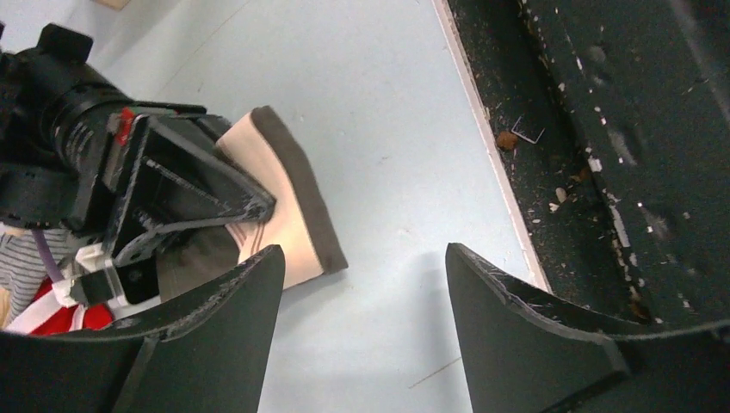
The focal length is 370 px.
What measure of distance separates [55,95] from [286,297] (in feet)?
0.612

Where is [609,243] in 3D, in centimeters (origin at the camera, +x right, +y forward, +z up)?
(9.9, 15.0, -1.5)

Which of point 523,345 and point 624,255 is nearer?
point 523,345

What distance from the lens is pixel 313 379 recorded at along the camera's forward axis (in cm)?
21.6

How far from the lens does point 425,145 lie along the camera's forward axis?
0.586 feet

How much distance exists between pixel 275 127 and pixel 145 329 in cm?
13.3

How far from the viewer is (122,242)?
21.5 centimetres

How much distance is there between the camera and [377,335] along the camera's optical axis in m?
0.192

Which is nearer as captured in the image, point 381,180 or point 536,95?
point 536,95

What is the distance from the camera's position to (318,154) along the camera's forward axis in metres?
0.216

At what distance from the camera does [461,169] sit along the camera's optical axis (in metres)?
0.168

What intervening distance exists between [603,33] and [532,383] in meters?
0.130

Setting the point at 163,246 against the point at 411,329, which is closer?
the point at 411,329

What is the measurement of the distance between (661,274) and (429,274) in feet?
0.289

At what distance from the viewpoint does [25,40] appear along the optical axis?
0.525 meters

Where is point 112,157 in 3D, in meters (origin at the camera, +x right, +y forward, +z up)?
(-0.135, 0.194, 0.026)

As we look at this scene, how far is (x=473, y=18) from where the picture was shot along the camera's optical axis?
183 mm
